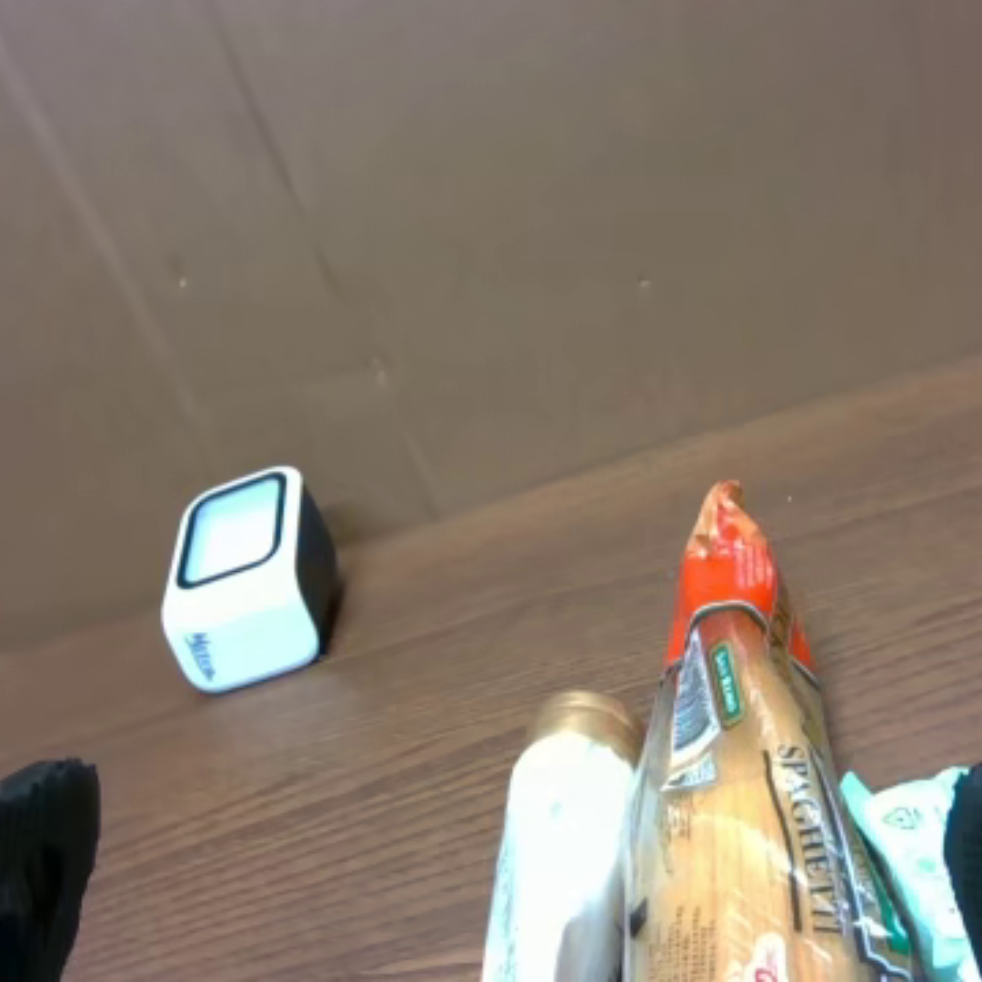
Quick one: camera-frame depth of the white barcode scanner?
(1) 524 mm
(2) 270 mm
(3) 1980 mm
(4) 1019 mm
1
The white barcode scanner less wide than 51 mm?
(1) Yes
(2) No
2
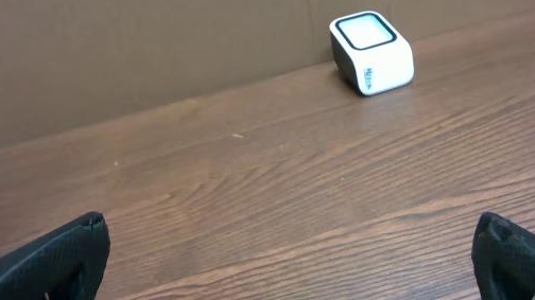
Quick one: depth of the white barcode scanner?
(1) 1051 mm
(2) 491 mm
2
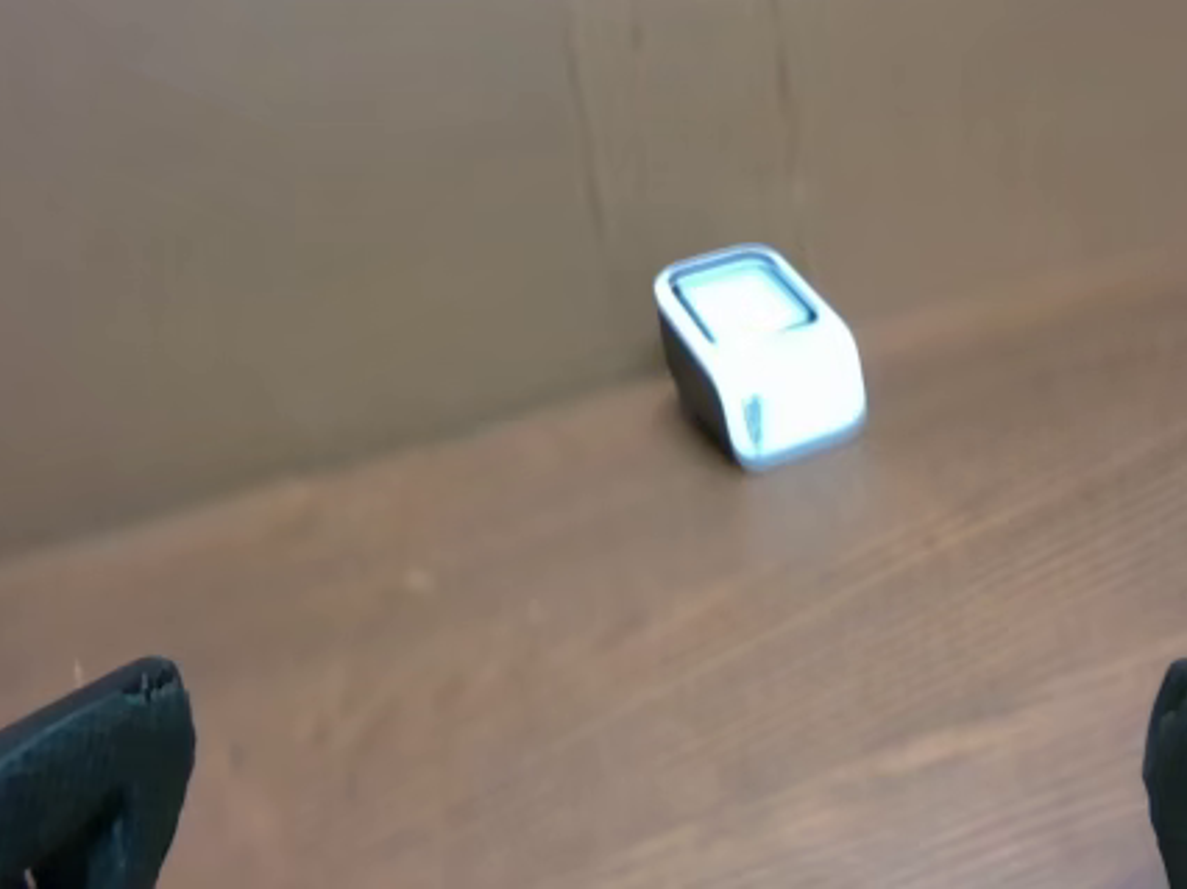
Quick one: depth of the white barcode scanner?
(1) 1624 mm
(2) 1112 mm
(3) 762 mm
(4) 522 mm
4
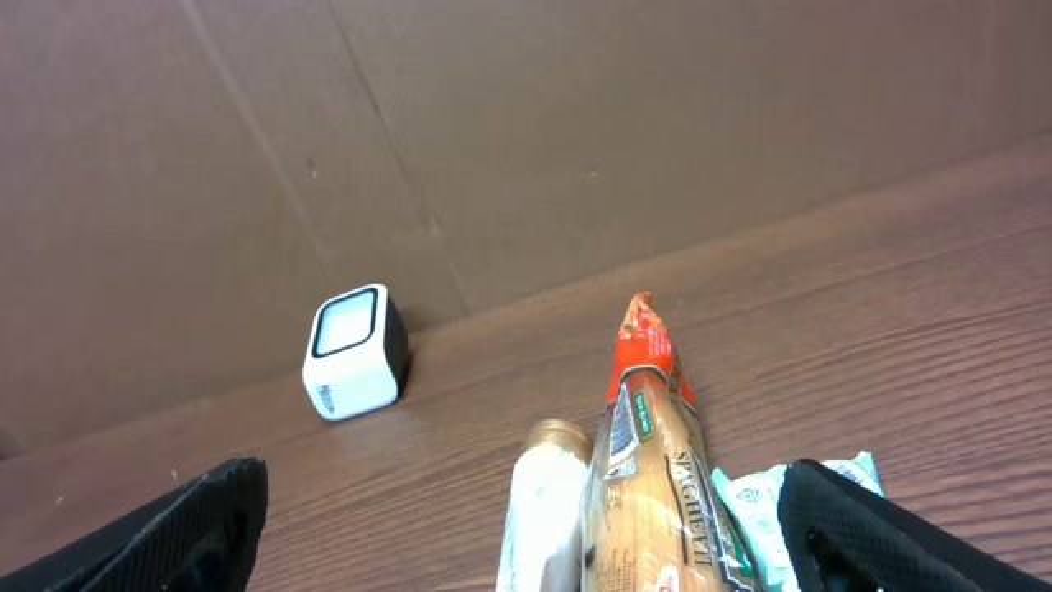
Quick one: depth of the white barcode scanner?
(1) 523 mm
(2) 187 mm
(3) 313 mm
1
